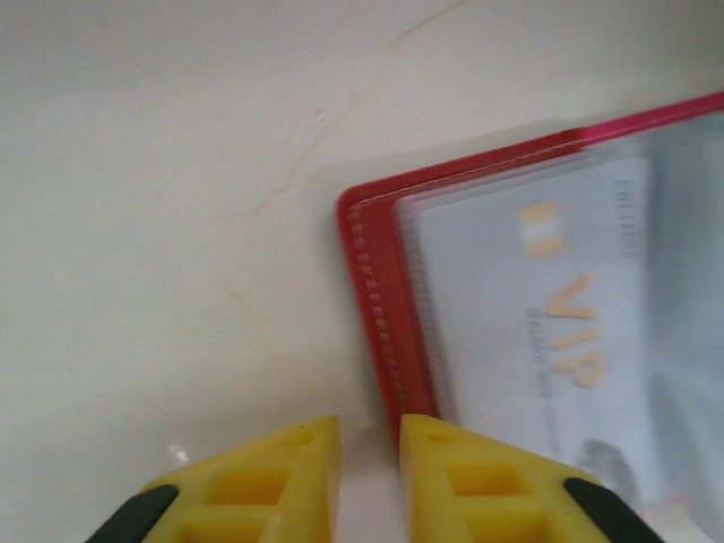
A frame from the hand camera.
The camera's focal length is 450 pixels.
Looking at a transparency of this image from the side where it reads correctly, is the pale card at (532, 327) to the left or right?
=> Right.
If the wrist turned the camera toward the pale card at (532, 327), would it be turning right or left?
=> Right.
